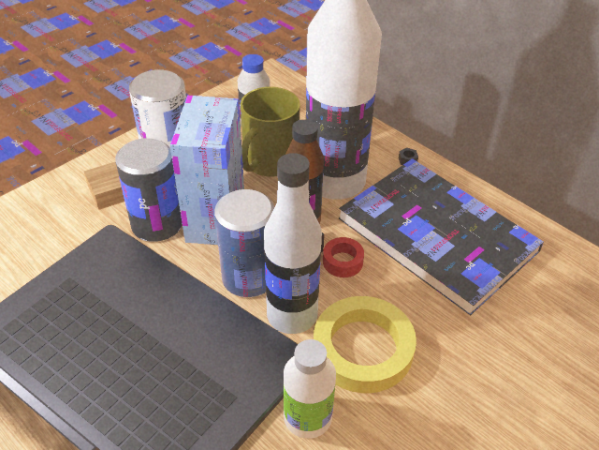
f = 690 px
The nut near column 407, row 156 is how far from the camera in cm?
101.2
Now find how far the spot at column 150, row 444 is from the can near column 157, row 103. (in cm)
45.0
I'd like to know which is nearer the camera: the spot at column 115, row 361 or the can near column 157, row 103.
spot at column 115, row 361
Straight-line distance, the nut near column 407, row 156 to the spot at column 499, row 442 in cm?
45.5
So is the spot at column 197, row 311 further from the camera than 30 cm, would you say?
Yes.
Please report the distance between the lens and the spot at column 71, row 427. (in cm)
48.0
How far is the spot at column 150, row 444 from where the picture was taken in cm?
68.2
quick q: the spot at column 321, row 430 under 30 cm from the cam?
No.
